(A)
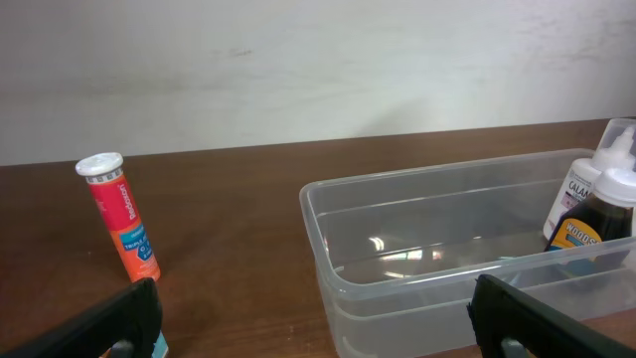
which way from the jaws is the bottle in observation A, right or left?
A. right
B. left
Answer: B
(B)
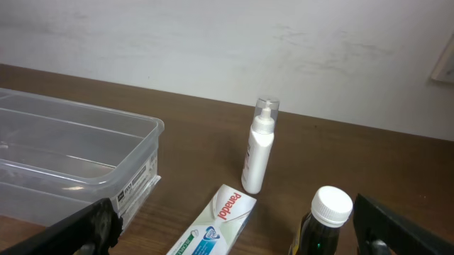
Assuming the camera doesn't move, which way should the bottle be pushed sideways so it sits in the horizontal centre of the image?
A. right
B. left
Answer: B
